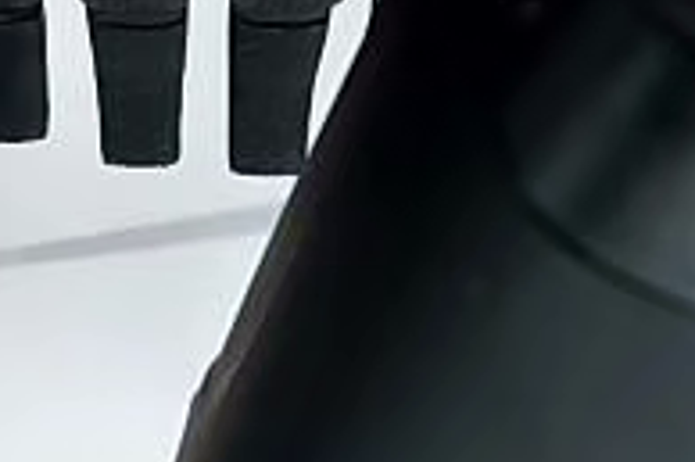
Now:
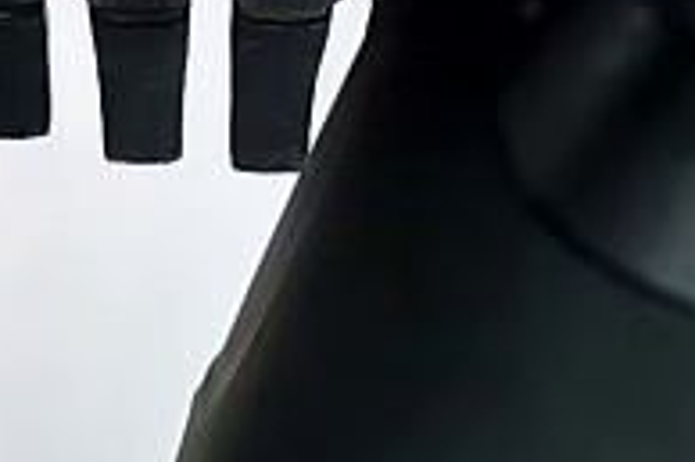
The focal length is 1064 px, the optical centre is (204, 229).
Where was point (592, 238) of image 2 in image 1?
on the gripper
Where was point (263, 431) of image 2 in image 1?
on the gripper
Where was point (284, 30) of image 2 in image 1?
on the gripper
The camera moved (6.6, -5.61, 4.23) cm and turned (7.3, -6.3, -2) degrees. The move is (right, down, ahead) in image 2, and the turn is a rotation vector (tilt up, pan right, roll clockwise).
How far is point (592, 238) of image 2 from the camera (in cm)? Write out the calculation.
In image 1: it moves with the camera, so can't triangulate
Depth ~ 5.1 cm
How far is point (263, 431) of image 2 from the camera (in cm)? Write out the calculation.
In image 1: it moves with the camera, so can't triangulate
Depth ~ 6.7 cm
